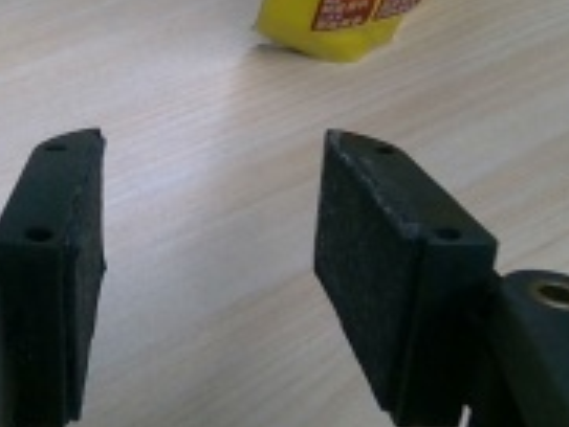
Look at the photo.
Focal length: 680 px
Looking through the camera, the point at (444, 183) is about 0.182 metres away.
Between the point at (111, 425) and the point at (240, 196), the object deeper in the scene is the point at (240, 196).
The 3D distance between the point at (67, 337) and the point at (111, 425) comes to 0.058 metres.
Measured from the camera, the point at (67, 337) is 0.080 metres away.
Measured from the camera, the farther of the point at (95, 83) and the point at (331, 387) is the point at (95, 83).
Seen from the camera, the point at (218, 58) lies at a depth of 0.185 metres.
